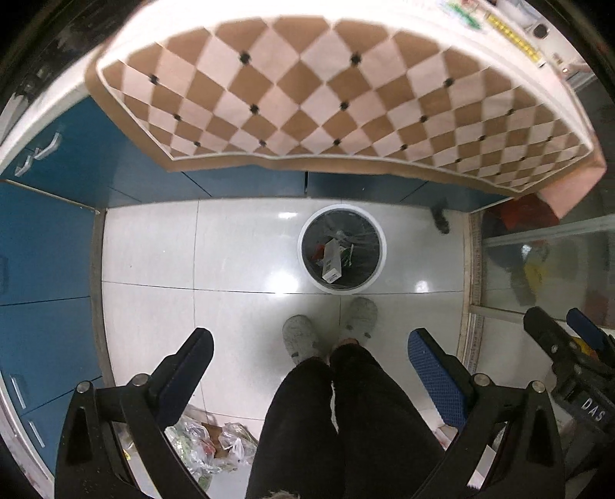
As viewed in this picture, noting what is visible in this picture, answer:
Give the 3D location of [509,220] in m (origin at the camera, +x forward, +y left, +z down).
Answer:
(0.761, -0.857, -0.179)

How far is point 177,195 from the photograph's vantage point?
79.4 cm

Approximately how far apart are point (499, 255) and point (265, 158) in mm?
1003

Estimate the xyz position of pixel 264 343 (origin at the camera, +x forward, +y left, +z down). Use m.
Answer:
(0.888, 0.191, 0.325)

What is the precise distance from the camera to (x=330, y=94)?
0.846 feet

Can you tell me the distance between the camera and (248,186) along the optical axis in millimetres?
730

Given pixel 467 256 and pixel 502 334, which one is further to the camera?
pixel 467 256

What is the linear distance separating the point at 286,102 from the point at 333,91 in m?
0.067

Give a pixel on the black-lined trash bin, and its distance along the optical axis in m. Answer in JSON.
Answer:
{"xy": [379, 264], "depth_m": 0.668}

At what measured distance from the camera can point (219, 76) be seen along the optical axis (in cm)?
21.3

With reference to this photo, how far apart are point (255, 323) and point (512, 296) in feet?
3.492

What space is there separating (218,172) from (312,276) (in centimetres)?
39.7

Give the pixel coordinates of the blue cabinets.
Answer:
[46,245]

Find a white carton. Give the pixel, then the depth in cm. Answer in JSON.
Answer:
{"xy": [331, 260], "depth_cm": 72.7}

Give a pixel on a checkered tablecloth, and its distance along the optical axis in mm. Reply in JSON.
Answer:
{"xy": [327, 100], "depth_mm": 269}

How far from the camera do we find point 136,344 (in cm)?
84.8

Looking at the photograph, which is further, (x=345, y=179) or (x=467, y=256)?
(x=467, y=256)

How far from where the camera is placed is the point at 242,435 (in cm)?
82.6

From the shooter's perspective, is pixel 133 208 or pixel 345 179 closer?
pixel 345 179

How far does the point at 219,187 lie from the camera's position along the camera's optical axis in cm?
72.2

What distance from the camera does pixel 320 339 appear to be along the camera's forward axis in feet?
2.957
